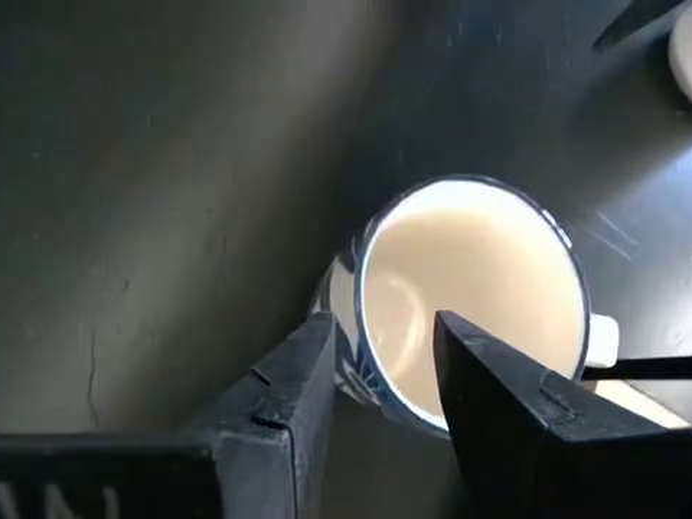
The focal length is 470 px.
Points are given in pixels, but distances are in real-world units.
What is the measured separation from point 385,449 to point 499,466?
0.181 meters

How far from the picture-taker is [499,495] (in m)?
0.072

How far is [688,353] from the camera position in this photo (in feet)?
1.042

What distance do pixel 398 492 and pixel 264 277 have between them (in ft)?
0.422

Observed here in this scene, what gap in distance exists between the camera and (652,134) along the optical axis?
0.359m

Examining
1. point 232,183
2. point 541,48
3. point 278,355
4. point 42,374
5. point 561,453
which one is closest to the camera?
point 561,453

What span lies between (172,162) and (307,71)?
97 mm

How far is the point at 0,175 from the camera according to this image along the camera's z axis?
8.43 inches

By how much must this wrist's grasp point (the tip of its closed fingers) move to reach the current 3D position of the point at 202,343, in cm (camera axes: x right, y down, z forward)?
(-8.0, 2.1, 11.5)

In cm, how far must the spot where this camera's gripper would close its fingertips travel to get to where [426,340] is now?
13.8

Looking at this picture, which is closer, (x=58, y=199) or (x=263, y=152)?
(x=58, y=199)

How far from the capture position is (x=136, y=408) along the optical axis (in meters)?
0.210

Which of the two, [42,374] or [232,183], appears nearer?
[42,374]

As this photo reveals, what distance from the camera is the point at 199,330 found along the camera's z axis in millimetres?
225

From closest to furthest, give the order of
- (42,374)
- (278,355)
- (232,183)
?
(278,355) < (42,374) < (232,183)

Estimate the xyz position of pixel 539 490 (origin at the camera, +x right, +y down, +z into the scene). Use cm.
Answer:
(2.5, 3.0, 5.9)

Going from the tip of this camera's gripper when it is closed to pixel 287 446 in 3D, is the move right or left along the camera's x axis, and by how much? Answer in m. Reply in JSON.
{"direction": "left", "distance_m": 0.019}

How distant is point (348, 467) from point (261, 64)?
0.733 feet

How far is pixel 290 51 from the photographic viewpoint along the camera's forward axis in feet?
0.903

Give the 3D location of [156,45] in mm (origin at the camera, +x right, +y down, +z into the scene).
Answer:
(-101, -115, 251)

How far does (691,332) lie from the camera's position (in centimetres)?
32.3

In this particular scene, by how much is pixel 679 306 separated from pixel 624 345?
0.205ft

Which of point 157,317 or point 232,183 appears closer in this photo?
point 157,317

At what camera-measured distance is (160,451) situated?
0.115ft

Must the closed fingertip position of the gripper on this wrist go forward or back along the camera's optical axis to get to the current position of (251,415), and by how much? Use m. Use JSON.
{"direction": "back", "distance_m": 0.047}

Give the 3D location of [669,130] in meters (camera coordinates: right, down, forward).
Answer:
(0.257, -0.103, 0.366)

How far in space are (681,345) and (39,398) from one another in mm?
380
